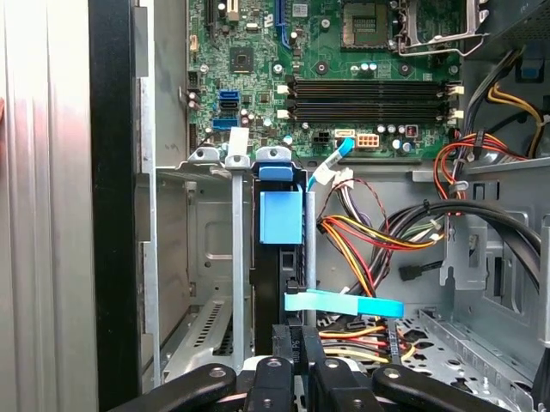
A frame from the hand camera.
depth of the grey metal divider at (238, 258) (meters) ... 0.173
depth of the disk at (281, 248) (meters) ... 0.172
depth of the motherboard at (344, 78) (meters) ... 0.302
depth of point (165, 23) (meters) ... 0.253
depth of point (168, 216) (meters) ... 0.262
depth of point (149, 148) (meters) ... 0.157
